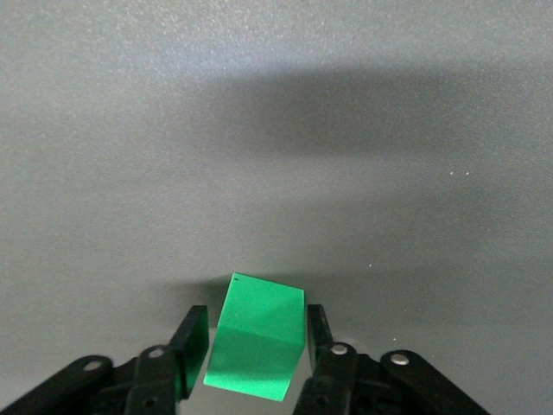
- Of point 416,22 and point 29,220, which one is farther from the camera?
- Farther: point 29,220
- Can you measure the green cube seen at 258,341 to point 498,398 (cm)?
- They're about 14.2 centimetres apart.
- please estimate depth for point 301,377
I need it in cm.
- 17.7 centimetres from the camera.
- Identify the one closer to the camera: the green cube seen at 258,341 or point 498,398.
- That's the green cube seen at 258,341.
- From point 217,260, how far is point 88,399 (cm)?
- approx 6.8 centimetres
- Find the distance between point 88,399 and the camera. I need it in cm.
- 10.0 centimetres.
